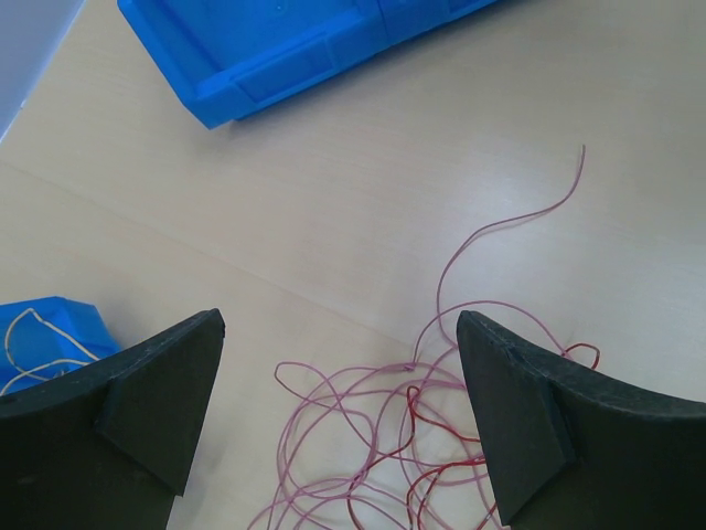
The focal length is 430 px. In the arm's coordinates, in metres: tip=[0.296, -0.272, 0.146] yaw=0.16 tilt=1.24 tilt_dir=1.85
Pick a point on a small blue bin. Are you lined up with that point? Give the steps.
Small blue bin: at (35, 345)
Where the gripper would land if it went straight down: (413, 362)
Error right in the picture ~ -0.245 m
Error up in the picture ~ 0.013 m
Picture right, in the arm's axes = (cos(yaw), sin(yaw)) = (cos(0.16), sin(0.16)) = (0.987, 0.159)
Picture up, in the arm's axes = (-sin(yaw), cos(yaw)) = (-0.159, 0.987)
Move = error right * picture right + error up * picture up = -0.245 * (0.987, 0.159) + 0.013 * (-0.159, 0.987) = (-0.244, -0.026) m
Target = tip + move = (0.296, -0.272) + (-0.244, -0.026) = (0.052, -0.298) m
Distance to move = sqrt((-0.244)**2 + (-0.026)**2) = 0.245 m
Lined up (within 0.02 m)? 0.245 >= 0.02, so no
